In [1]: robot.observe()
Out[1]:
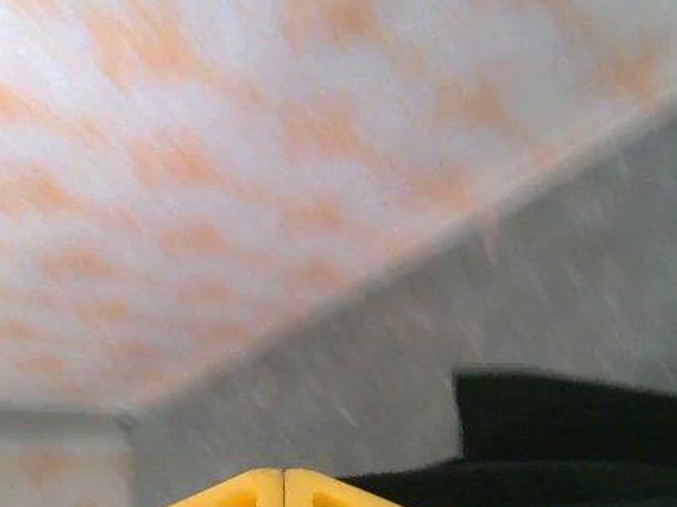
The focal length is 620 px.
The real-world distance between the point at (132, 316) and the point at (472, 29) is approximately 38.8 centimetres.
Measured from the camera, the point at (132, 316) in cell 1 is 56.0 centimetres away.
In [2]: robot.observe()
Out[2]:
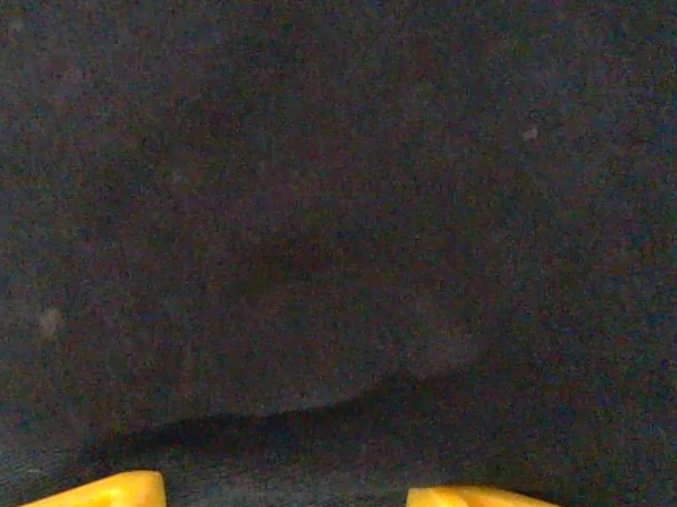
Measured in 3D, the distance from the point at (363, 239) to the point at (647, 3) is 4.3 centimetres.
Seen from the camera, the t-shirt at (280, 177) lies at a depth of 8.2 centimetres.
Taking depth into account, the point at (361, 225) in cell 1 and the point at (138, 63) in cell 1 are 23.3 centimetres apart.
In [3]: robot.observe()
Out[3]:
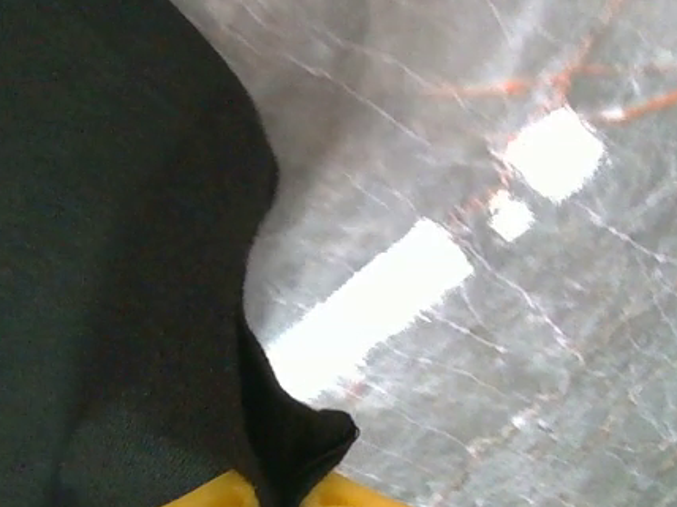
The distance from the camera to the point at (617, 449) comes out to 17.2 centimetres.
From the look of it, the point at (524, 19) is 12.7 centimetres from the camera.
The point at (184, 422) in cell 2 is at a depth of 9.1 centimetres.
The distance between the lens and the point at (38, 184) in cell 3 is 12.9 centimetres.
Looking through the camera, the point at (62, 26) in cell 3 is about 11.8 centimetres away.
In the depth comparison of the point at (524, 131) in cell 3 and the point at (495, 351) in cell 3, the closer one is the point at (524, 131) in cell 3.
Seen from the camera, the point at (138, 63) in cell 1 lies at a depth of 30.8 centimetres.
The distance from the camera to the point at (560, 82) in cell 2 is 7.7 centimetres.
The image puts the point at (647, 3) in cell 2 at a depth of 7.3 centimetres.
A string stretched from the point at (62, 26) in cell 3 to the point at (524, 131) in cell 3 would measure 9.7 centimetres.
